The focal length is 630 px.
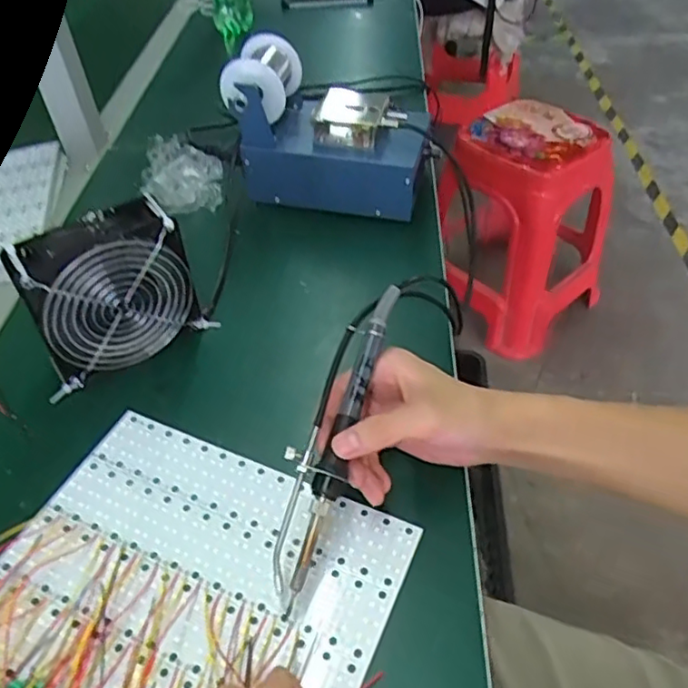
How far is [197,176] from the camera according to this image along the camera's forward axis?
0.684m

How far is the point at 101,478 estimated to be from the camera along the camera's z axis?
0.444 meters

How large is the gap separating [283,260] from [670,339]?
1.273 m

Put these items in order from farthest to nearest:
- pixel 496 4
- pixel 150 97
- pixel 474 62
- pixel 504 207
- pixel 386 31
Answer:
pixel 474 62 → pixel 496 4 → pixel 504 207 → pixel 386 31 → pixel 150 97

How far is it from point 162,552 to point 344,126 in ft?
1.447

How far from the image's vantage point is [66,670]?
1.158 ft

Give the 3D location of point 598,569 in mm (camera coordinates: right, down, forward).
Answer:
(468, 414, 1153)

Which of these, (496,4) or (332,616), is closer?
(332,616)

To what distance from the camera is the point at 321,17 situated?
118.1cm

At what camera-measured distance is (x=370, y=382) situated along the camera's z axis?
0.412m

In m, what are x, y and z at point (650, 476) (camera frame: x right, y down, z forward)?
(0.193, 0.084, 0.396)

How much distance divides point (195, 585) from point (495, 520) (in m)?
0.857

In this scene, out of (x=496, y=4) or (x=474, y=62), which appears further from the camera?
(x=474, y=62)

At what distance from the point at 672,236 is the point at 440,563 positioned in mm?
1806

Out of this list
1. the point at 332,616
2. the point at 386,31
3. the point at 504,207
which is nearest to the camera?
the point at 332,616

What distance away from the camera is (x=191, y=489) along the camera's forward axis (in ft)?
1.433

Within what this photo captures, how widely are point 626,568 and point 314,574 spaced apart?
3.096 ft

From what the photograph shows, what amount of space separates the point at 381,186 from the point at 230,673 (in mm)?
446

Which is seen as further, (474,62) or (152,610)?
(474,62)

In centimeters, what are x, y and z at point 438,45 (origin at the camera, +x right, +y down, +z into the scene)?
(31.0, -97.6, 205.3)

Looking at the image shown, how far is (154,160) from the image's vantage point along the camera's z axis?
0.731 meters

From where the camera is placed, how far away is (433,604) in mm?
383

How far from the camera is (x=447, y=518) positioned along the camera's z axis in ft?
1.382
